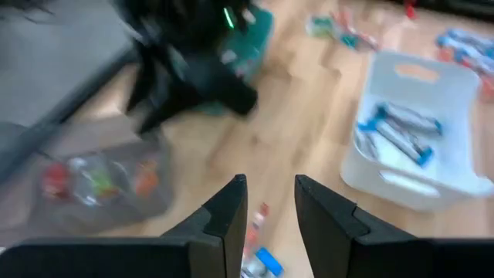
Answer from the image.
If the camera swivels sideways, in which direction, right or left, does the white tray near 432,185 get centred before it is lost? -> right
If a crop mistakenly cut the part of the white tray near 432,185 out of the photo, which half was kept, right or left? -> left
